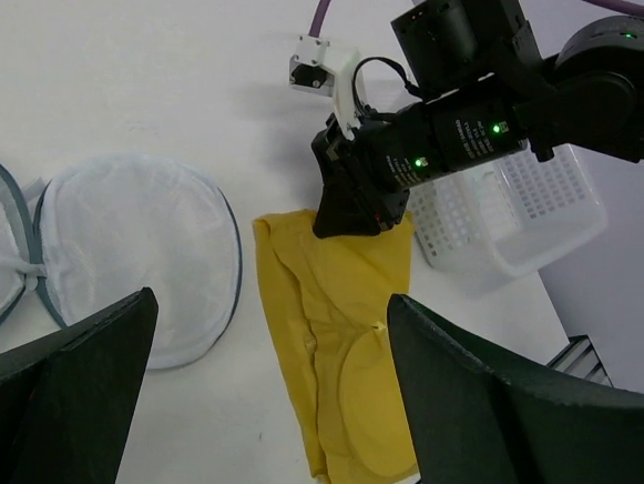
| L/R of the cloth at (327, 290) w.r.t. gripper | Right. |
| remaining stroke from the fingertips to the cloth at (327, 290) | 14.5 centimeters. |
